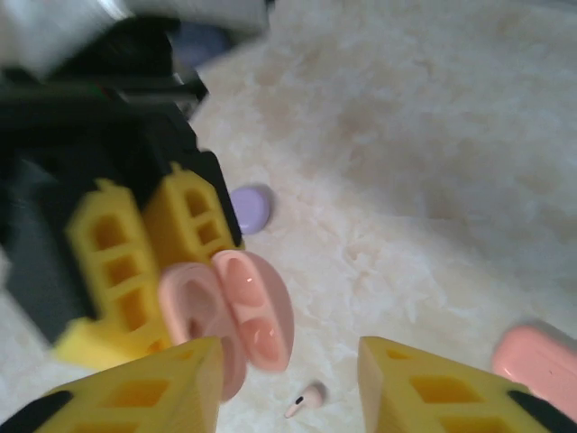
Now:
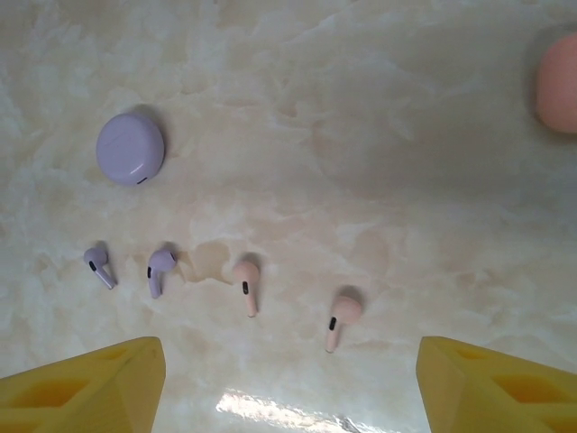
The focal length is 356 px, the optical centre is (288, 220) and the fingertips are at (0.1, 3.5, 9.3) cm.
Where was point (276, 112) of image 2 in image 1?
[345, 249]
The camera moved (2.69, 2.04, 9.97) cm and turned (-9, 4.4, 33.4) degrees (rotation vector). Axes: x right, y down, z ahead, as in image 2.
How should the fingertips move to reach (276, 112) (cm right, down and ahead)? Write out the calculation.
Same point in image 1: (345, 249)
Lens distortion: small
With the camera's turn undone = (345, 249) rotated by (9, -4.4, -33.4) degrees = (310, 168)
Shift in y = 168 − 112 = 56 px
Pixels from centre = 168 − 220 = -52 px
Depth = (focal length × move down − pixels from centre × move ahead) ÷ shift = (356 × 2.04 − (-52) × 9.97) ÷ 56 = (726.24 − (-518.44)) ÷ 56 = 1244.68 ÷ 56 = 22.2 cm
Right of the camera = (x − centre x) × depth ÷ focal length = (276 − 288) × 22.2 ÷ 356 = -0.7 cm
Down from the camera = (y − centre y) × depth ÷ focal length = (112 − 220) × 22.2 ÷ 356 = -6.7 cm
From the fingertips = (right, down, depth) − fingertips = (-0.7, -6.7, 22.2) − (0.1, 3.5, 9.3) = (-0.8, -10.2, 12.9) cm
Is that point where the fingertips would close? no
